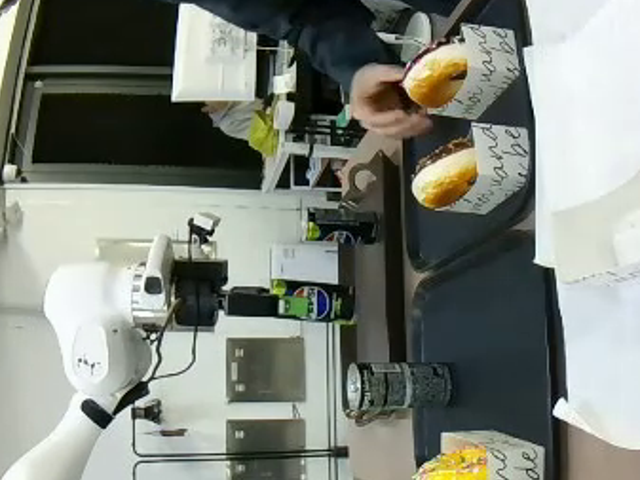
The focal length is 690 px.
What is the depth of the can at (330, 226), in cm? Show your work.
True size ≈ 11.5 cm
Opposite edges: (302, 223), (377, 231)
Size in the image = √((377 - 302)² + (231 - 223)²) = 75 px
Depth = focal length · true size / size in the image = 690 · 11.5 / 75 = 105.8 cm
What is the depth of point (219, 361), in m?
3.499
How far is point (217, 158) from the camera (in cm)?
375.1
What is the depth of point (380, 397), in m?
0.771
